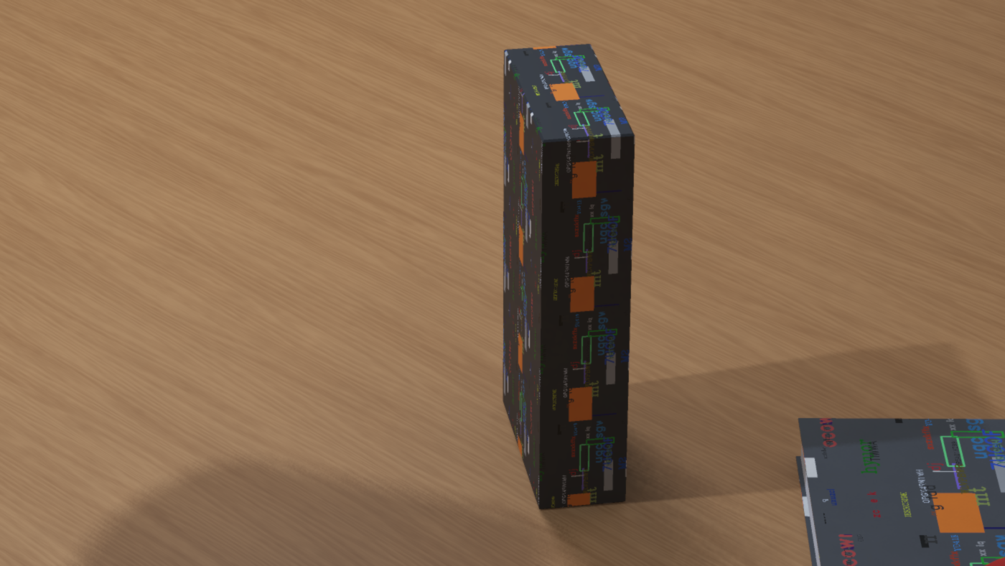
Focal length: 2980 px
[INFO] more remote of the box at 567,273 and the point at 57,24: the point at 57,24
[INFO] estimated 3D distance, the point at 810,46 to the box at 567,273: 0.52 m
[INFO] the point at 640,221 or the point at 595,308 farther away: the point at 640,221
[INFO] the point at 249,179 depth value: 1.54 m
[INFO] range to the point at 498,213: 1.51 m
